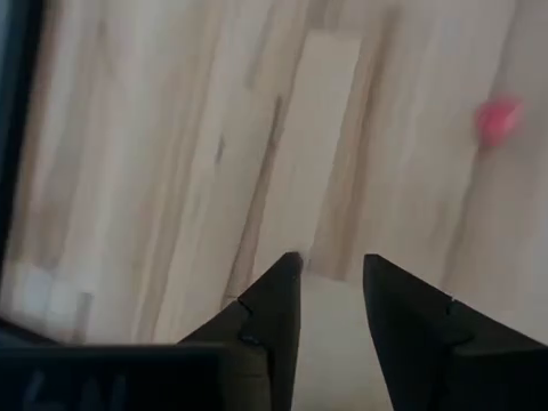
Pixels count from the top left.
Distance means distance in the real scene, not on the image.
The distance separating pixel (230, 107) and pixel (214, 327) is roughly 25.0 centimetres.
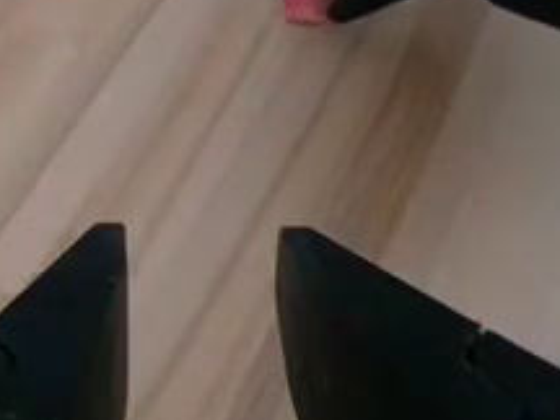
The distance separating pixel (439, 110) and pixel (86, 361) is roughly 32.9 centimetres.
